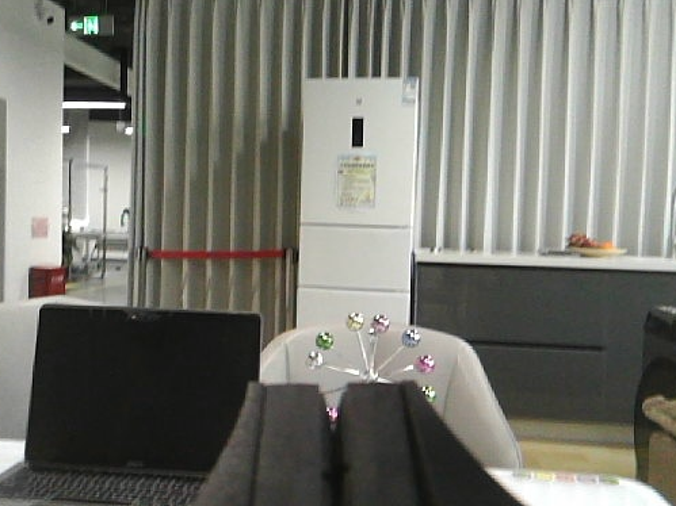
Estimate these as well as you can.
[request] Distance, point 404,103 to point 203,386 in centimeters? Tell me briefly.
[reply] Best guess: 266.1 centimetres.
[request] Distance, point 367,487 to point 262,479 in centimeters? Tell me briefly.
[reply] Best guess: 1.4 centimetres.
[request] Distance, point 659,409 to point 259,341 in centimeters? Tell me briefly.
[reply] Best guess: 120.4 centimetres.
[request] Could you figure out which of point 203,386 and point 367,487 is farther away? Answer in a sentence.
[reply] That would be point 203,386.
[request] Give the depth of point 262,479 relative to the camera. (in centimeters) Answer in a sentence.
[reply] It's about 8.7 centimetres away.
[request] Which one is closer up, point 659,409 or point 188,498? Answer in a sentence.
[reply] It looks like point 188,498 is nearer.
[request] whats closer to the camera point 404,103 or point 259,341
Answer in a sentence.
[reply] Point 259,341 is closer to the camera.
